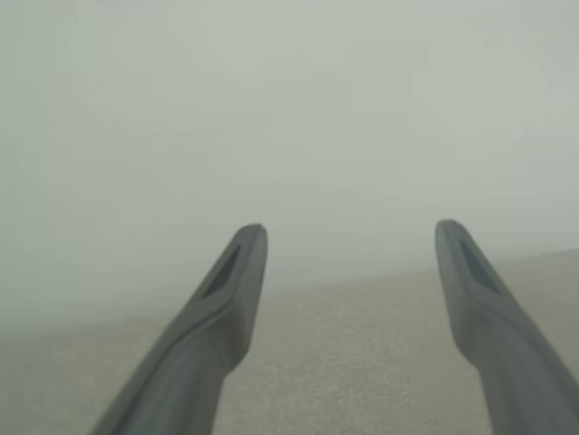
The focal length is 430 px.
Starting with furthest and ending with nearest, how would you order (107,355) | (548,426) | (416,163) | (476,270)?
(416,163) > (107,355) > (476,270) > (548,426)

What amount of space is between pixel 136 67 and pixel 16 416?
314 millimetres

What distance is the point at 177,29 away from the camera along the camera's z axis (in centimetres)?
44.2

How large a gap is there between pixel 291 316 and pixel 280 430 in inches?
4.69

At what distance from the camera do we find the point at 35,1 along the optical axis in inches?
16.26

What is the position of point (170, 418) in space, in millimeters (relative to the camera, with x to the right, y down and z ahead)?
(-17, 28, 65)

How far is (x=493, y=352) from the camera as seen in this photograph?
71 millimetres

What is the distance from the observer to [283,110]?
1.626 feet

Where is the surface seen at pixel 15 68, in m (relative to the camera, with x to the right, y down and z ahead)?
(-0.248, -0.137, 0.432)

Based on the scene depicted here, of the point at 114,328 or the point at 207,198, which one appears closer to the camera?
the point at 114,328

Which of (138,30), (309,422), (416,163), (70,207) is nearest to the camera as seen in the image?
(309,422)

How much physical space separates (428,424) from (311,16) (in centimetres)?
40.9

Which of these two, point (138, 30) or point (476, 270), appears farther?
point (138, 30)

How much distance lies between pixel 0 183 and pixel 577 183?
78.2 cm

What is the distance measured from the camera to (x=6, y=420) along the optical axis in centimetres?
28.6

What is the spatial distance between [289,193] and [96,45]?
0.247 metres

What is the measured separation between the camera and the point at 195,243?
0.535m

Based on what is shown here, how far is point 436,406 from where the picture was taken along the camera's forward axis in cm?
26.5

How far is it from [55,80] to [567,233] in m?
0.761

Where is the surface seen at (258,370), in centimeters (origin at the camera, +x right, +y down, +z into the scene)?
(-2.1, 10.6, 30.9)

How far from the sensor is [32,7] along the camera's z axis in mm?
415

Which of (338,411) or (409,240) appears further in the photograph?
(409,240)

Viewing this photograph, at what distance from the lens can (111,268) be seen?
52.6 cm
